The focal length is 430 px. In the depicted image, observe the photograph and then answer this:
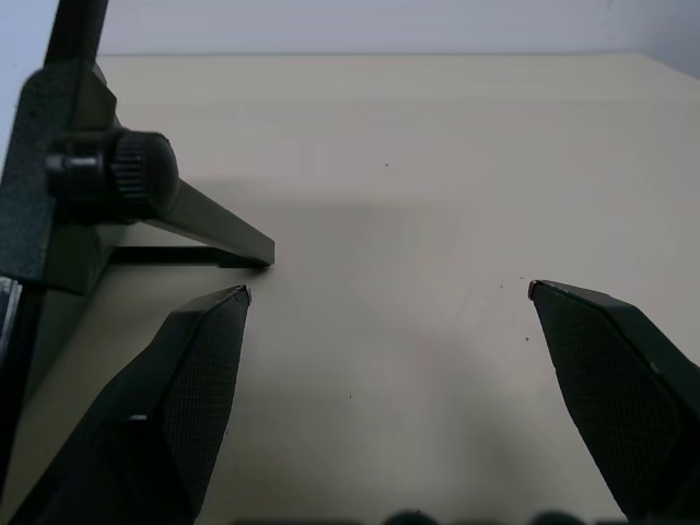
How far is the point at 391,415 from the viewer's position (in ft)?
0.400

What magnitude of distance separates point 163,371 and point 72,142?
0.042m

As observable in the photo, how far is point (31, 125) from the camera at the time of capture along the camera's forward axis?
7.4cm

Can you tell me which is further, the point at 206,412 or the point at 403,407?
the point at 403,407

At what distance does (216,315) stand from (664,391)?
0.074 metres

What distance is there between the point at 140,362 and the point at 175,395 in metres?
0.011

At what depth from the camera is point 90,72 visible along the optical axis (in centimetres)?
8.2

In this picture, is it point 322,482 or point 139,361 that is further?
point 322,482

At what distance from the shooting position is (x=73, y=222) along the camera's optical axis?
75mm

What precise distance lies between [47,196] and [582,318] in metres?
0.097

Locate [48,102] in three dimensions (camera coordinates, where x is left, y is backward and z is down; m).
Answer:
(0.053, -0.076, -0.029)

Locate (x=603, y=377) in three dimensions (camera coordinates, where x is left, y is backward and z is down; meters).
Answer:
(-0.045, -0.074, 0.020)

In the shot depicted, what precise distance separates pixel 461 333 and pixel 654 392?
0.081 metres

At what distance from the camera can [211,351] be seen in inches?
3.04

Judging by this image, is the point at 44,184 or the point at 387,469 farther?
the point at 387,469

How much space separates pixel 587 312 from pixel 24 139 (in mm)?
104

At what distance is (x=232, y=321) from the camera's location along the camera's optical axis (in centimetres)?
9.0

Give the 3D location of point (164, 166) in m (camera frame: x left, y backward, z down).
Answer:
(0.034, -0.080, -0.018)

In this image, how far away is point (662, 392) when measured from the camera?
0.204 ft

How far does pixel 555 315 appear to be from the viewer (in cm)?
9.2

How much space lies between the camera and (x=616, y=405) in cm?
7.1
